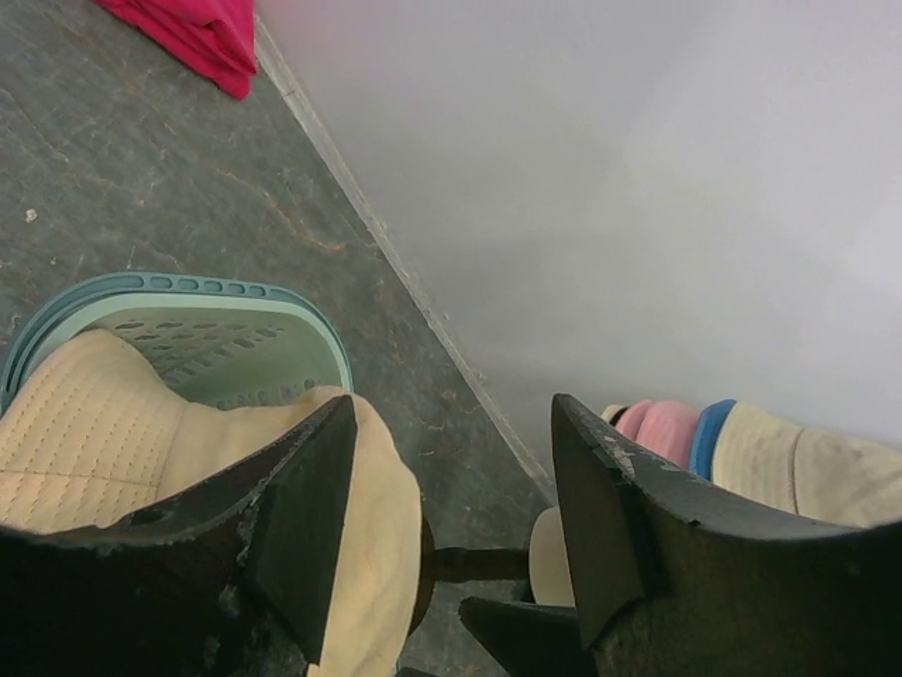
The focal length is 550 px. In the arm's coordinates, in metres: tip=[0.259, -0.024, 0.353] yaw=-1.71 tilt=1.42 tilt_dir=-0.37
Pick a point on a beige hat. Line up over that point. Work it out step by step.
Beige hat: pixel (102, 443)
Where the gripper would land: (151, 465)
Error right in the picture ~ -0.018 m
Error up in the picture ~ 0.007 m
Picture right, in the arm's axes = (cos(yaw), sin(yaw)) = (cos(-1.71), sin(-1.71)) = (-0.139, -0.990)
Picture up, in the arm's axes = (-sin(yaw), cos(yaw)) = (0.990, -0.139)
Move = error right * picture right + error up * picture up = -0.018 * (-0.139, -0.990) + 0.007 * (0.990, -0.139) = (0.009, 0.017) m
Target = tip + move = (0.259, -0.024) + (0.009, 0.017) = (0.268, -0.007) m
Length of the move = sqrt(0.009**2 + 0.017**2) = 0.019 m
Lined up already (within 0.02 m)? 0.019 < 0.02, so yes
